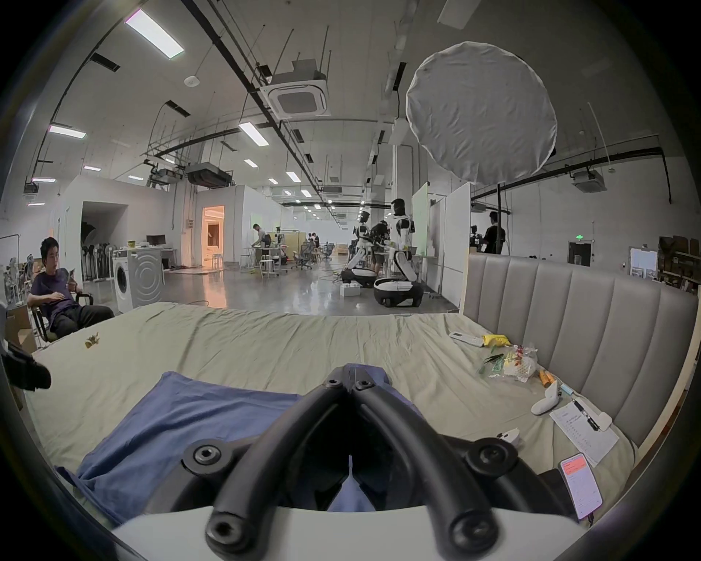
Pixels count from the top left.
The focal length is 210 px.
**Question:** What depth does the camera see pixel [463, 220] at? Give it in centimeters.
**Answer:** Along the camera's viewing axis, pixel [463, 220] is 245.6 centimeters out.

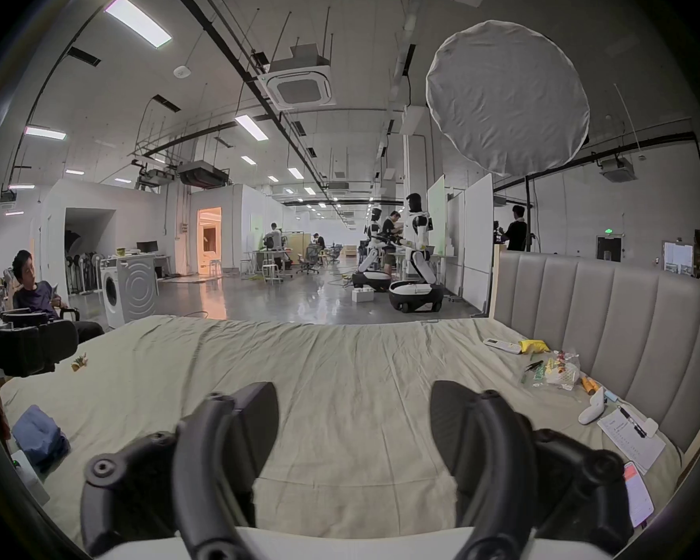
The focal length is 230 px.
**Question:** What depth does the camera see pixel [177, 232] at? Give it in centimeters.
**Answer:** Along the camera's viewing axis, pixel [177, 232] is 571.1 centimeters out.

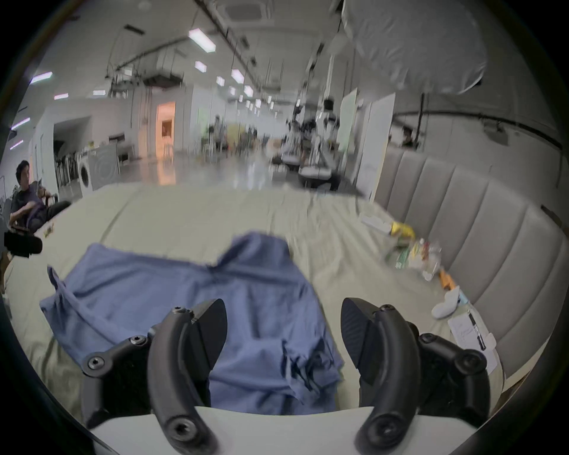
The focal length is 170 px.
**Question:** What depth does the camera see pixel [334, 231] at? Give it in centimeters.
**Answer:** Along the camera's viewing axis, pixel [334, 231] is 54.1 centimeters out.

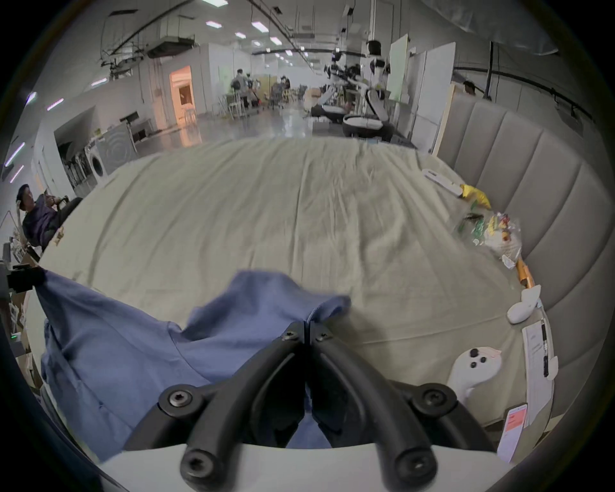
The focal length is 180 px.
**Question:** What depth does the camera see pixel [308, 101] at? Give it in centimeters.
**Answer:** Along the camera's viewing axis, pixel [308, 101] is 452.2 centimeters out.

